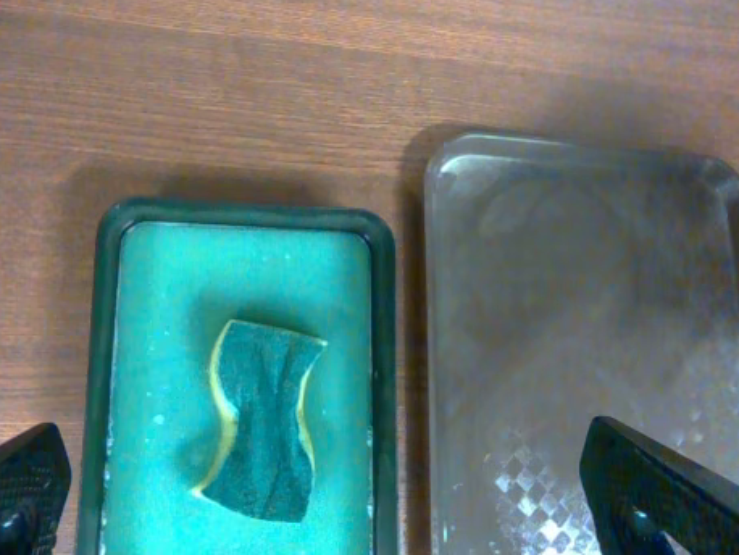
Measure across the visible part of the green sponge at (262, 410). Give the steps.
Real size ≈ 11.4 cm
Opposite edges: (249, 516), (273, 329)
Apparent size = sqrt((273 - 249)^2 + (516 - 329)^2) = 189 px
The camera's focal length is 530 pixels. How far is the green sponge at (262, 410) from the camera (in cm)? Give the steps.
Distance = focal length * real size / apparent size = 530 * 11.4 / 189 = 32.0 cm
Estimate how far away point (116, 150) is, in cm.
37.0
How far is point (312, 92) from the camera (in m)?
0.408
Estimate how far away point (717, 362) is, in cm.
43.2
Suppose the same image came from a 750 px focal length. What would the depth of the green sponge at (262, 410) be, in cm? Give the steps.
Distance = focal length * real size / apparent size = 750 * 11.4 / 189 = 45.2 cm
